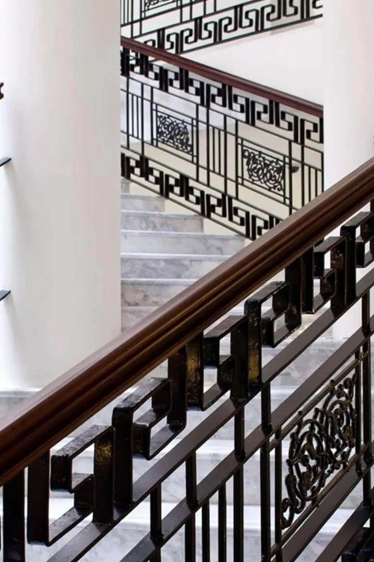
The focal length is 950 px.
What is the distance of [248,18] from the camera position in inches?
303

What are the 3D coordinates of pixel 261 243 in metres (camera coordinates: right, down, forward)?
(0.15, -0.07, 1.87)

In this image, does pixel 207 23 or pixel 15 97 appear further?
pixel 207 23

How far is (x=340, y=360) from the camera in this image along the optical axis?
2.09 metres

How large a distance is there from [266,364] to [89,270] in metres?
1.63

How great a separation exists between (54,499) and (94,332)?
0.65 meters

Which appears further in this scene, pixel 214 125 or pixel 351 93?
pixel 214 125

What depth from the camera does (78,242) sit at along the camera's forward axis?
342cm

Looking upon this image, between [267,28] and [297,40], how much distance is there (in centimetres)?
42

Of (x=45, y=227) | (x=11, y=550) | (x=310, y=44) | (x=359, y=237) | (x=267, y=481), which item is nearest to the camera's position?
(x=11, y=550)

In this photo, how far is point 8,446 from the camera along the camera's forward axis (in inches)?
53.3

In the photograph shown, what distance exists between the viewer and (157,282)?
14.0ft

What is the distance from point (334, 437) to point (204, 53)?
6.24m

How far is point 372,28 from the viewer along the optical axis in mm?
5189

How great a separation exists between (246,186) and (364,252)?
4402mm

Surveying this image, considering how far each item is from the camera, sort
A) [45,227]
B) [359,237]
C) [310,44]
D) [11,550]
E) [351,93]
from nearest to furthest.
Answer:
[11,550] → [359,237] → [45,227] → [351,93] → [310,44]

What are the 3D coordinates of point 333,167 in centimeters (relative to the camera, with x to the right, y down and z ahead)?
(77, -60, 507)

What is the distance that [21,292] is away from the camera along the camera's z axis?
3408 mm

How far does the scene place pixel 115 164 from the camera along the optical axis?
3.55 m

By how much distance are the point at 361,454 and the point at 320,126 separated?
4.85m

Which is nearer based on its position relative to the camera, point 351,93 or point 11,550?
point 11,550

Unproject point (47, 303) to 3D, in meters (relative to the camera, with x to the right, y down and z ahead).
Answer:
(-0.50, 0.08, 3.39)

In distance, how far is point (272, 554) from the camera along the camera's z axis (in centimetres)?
190
